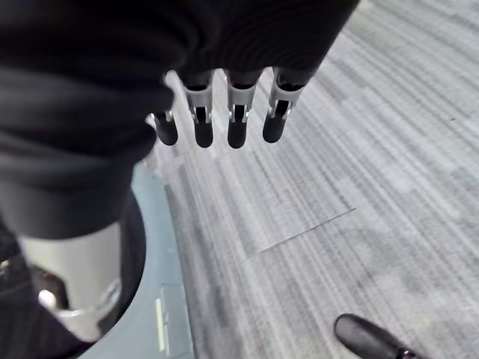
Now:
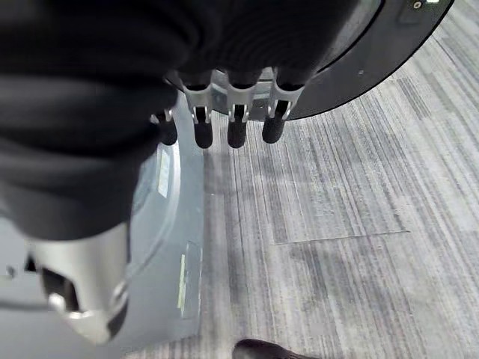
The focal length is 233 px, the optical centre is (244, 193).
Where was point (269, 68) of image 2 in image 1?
on the gripper
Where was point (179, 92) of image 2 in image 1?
on the gripper
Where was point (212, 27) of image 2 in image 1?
on the gripper
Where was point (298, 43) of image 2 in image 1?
on the gripper
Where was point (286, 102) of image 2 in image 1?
on the gripper
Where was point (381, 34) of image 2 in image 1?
out of view
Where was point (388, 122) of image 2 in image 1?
on the gripper
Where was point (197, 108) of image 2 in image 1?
on the gripper
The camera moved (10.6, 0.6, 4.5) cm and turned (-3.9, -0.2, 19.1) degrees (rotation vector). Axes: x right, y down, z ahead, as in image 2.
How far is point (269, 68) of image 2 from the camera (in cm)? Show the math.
Match in image 1: it moves with the camera, so can't triangulate
Depth by eye ≈ 8.1 cm
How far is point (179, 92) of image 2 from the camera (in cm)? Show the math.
Match in image 1: it moves with the camera, so can't triangulate
Depth by eye ≈ 12.5 cm
